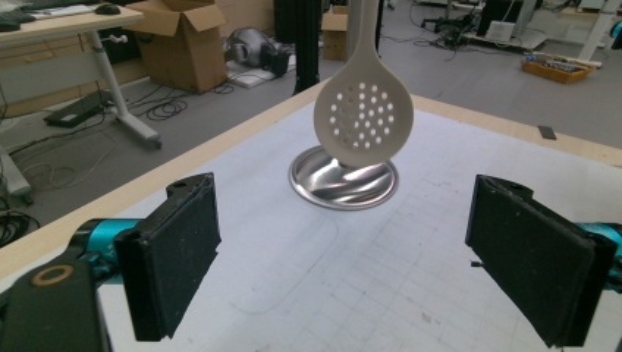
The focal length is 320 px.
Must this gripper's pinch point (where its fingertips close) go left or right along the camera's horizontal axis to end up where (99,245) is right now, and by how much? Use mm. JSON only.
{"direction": "left", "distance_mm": 56}

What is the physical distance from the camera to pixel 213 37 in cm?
208.8

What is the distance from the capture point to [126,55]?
2.228 m

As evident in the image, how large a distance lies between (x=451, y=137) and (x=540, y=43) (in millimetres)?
3278

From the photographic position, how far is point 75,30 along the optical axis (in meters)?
1.159

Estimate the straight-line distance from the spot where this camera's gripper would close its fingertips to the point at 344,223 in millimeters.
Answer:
257

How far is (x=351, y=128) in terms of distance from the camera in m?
0.337

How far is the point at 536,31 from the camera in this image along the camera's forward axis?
10.474 ft

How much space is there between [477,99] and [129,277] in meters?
2.384

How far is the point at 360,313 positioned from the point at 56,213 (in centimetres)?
148.0

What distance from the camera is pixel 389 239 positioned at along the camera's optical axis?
34.4cm

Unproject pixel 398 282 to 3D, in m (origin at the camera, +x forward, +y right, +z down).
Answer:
(0.303, 0.083, 0.101)

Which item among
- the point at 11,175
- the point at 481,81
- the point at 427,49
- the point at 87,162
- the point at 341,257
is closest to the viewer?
the point at 341,257

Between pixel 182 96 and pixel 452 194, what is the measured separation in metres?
2.104

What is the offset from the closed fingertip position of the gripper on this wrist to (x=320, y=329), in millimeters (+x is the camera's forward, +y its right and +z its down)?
(154, -2, 122)

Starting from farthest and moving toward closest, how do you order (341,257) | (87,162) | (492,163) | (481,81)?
1. (481,81)
2. (87,162)
3. (492,163)
4. (341,257)

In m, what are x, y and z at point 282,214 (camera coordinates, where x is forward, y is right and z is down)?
(0.376, -0.034, 0.046)

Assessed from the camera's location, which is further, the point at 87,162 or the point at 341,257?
the point at 87,162

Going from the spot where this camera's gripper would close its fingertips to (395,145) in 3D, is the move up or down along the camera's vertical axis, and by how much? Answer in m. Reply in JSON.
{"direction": "up", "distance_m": 0.038}

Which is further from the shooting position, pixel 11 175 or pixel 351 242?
pixel 11 175

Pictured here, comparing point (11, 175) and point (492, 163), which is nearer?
point (492, 163)

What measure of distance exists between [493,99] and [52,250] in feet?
7.762

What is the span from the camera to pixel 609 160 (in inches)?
19.26

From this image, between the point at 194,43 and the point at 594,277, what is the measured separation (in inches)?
88.64

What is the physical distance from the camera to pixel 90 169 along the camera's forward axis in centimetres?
151.9

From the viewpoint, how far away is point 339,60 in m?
2.567

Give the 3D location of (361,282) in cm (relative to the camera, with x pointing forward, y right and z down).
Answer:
(30.3, 4.8, 10.1)
